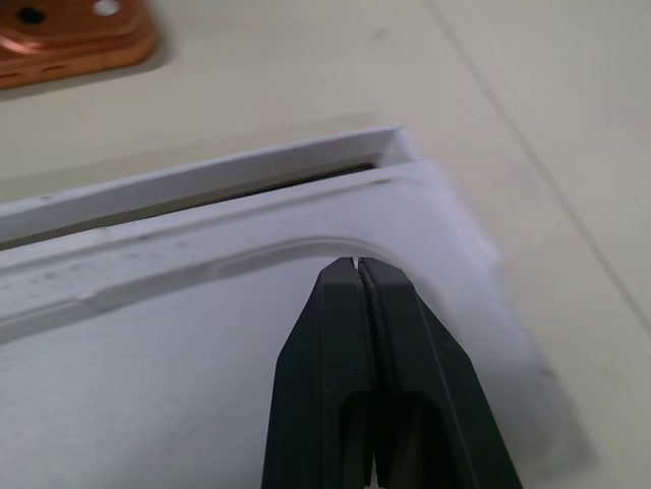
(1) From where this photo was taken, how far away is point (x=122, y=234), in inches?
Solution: Around 3.6 in.
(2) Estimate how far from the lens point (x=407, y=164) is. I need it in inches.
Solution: Its depth is about 4.9 in.
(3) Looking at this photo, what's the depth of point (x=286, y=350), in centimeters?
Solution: I'd estimate 6.6 cm.
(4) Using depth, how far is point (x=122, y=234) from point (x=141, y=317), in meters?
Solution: Looks like 0.020 m.
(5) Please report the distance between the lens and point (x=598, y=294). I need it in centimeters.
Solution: That's 16.2 cm.
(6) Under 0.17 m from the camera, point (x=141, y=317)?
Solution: yep
